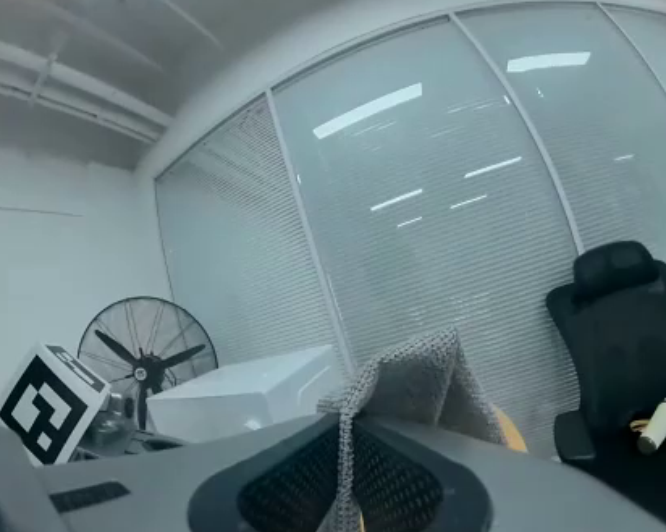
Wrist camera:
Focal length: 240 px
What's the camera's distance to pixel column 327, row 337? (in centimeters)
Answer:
109.9
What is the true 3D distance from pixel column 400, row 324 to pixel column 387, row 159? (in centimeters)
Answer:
71.9
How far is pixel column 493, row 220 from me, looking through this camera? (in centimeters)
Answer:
85.9
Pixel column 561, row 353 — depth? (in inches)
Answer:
28.3
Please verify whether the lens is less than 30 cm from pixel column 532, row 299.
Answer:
no
